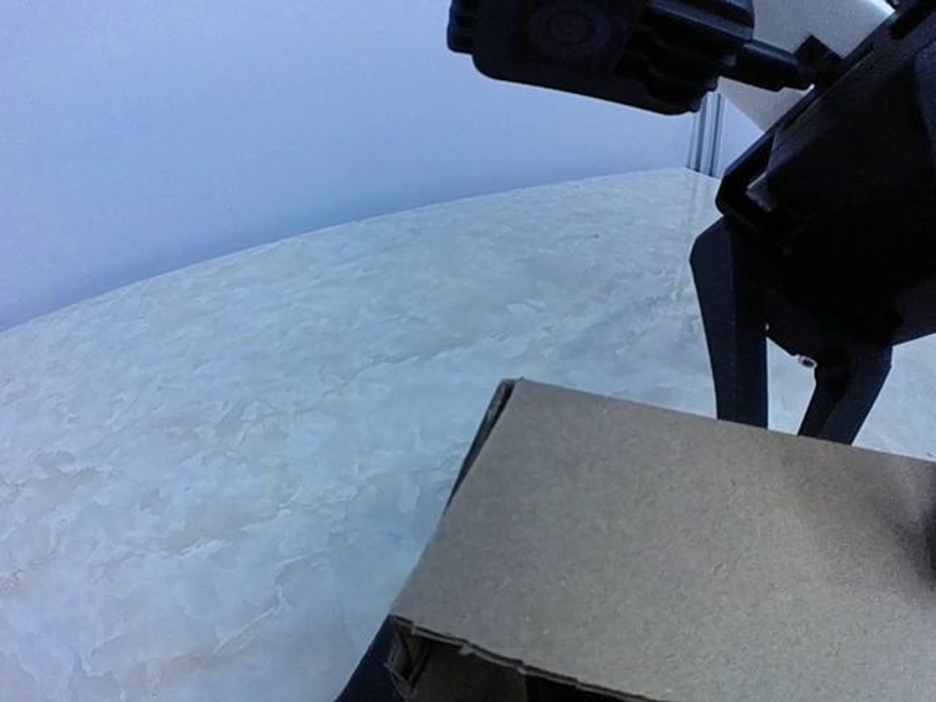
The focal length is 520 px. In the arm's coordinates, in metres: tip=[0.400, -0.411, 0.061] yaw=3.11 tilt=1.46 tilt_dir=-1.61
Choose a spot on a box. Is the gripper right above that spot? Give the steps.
Box: at (625, 549)
Where the gripper would land: (475, 607)
Error right in the picture ~ 0.018 m
Error up in the picture ~ -0.015 m (measured in the arm's xy plane; from this camera angle, the point appears above the landing spot)
Picture right, in the arm's axes = (cos(yaw), sin(yaw)) = (cos(3.11), sin(3.11)) = (-1.000, 0.032)
Picture up, in the arm's axes = (-sin(yaw), cos(yaw)) = (-0.032, -1.000)
Move = error right * picture right + error up * picture up = 0.018 * (-1.000, 0.032) + (-0.015) * (-0.032, -1.000) = (-0.018, 0.016) m
New position = tip + move = (0.400, -0.411) + (-0.018, 0.016) = (0.382, -0.395) m
Length of the move = sqrt((-0.018)**2 + 0.016**2) = 0.024 m
Lined up (within 0.02 m)? 0.024 >= 0.02, so no
